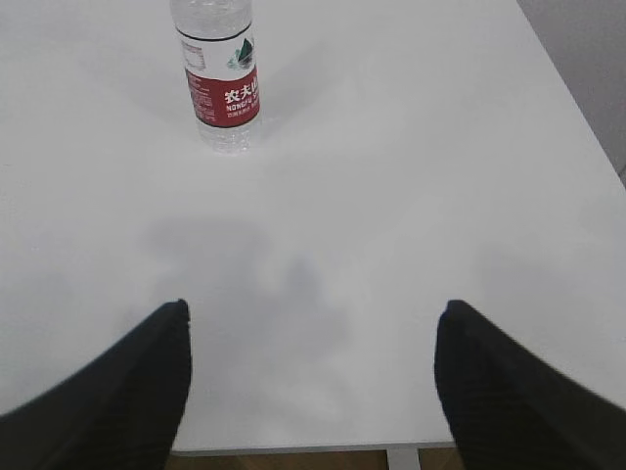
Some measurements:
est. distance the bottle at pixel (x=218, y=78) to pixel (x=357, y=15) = 12 inches
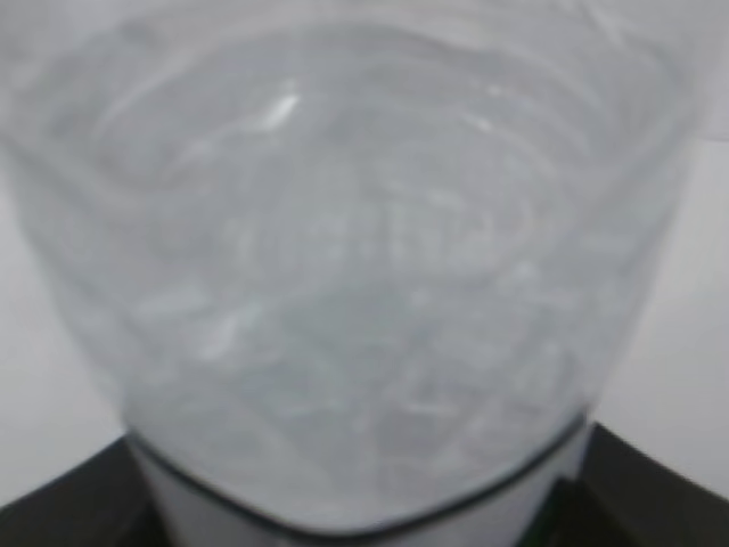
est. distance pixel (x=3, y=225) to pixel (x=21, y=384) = 5 inches
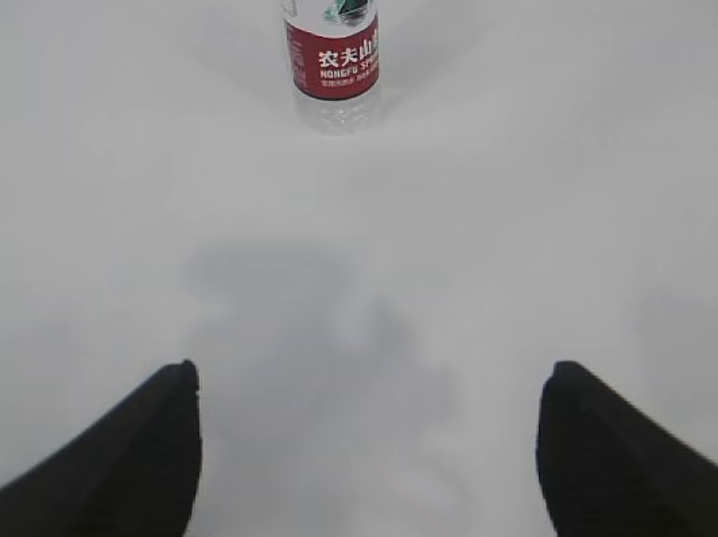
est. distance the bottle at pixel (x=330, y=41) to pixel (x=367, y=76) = 2 inches
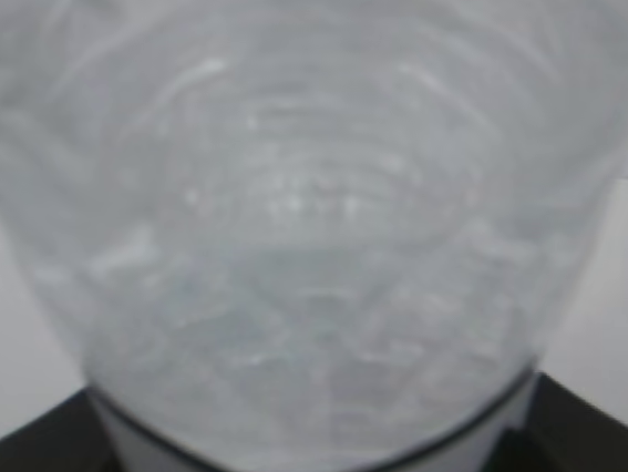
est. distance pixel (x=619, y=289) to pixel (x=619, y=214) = 3 inches
